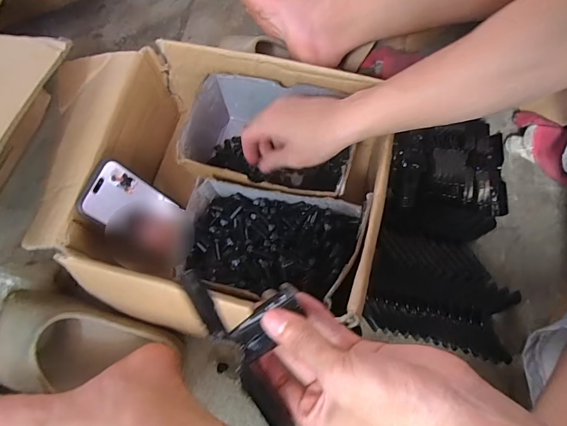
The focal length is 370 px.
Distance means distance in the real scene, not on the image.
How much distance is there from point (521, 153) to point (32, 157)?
29.33 inches

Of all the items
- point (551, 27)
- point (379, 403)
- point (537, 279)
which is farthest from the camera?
point (537, 279)

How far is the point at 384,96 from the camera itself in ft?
1.19

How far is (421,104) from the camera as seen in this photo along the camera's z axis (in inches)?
14.17

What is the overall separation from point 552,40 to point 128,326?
19.96 inches

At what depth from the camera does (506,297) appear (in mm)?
450

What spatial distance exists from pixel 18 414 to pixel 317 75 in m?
0.47

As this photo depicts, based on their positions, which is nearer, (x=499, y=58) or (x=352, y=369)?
(x=352, y=369)

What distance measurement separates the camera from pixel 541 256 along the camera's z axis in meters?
0.50

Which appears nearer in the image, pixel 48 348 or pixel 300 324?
pixel 300 324

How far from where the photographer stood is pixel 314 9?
1.717 feet

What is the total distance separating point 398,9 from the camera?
19.41 inches

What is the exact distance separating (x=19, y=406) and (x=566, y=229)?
67.1 cm

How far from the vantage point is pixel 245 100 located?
0.55m

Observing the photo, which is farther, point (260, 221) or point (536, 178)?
point (536, 178)

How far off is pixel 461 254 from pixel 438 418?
31.9 cm

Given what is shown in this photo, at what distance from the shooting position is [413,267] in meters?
0.47

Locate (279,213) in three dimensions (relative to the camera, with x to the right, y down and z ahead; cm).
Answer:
(-0.4, 0.1, 43.8)

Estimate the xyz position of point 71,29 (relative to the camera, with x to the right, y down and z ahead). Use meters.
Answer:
(-0.381, -0.328, 0.672)

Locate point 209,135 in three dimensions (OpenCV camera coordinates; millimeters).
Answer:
(-109, -114, 553)

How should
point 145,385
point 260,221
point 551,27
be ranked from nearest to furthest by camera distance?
point 551,27
point 145,385
point 260,221

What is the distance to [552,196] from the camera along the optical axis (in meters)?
0.53

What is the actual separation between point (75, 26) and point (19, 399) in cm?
62.0
